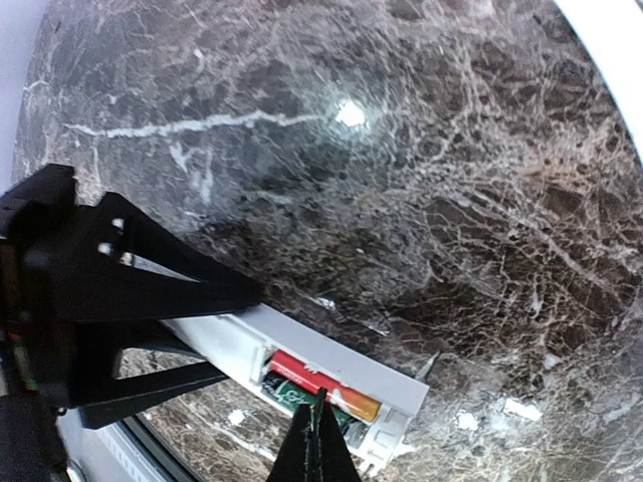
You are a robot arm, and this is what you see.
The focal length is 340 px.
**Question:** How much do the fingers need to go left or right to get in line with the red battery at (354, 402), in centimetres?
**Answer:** 1.4 centimetres to the right

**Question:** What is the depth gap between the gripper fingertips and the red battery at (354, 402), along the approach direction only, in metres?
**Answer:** 0.012 metres

